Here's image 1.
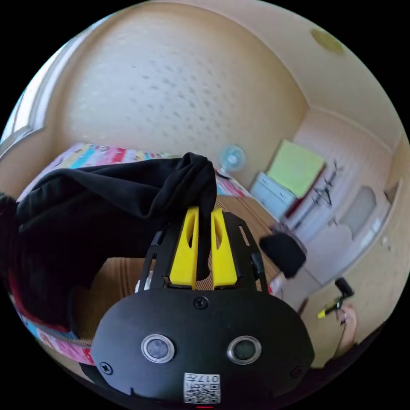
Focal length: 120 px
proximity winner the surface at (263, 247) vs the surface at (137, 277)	the surface at (137, 277)
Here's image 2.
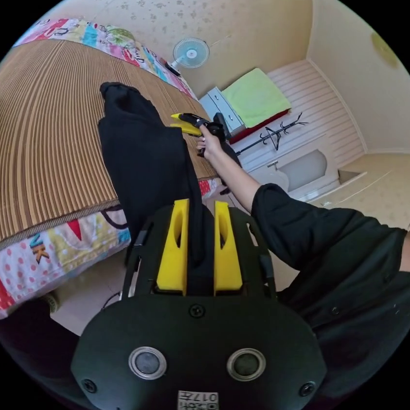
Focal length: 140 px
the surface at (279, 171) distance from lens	87 inches
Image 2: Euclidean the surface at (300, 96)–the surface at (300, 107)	10 inches
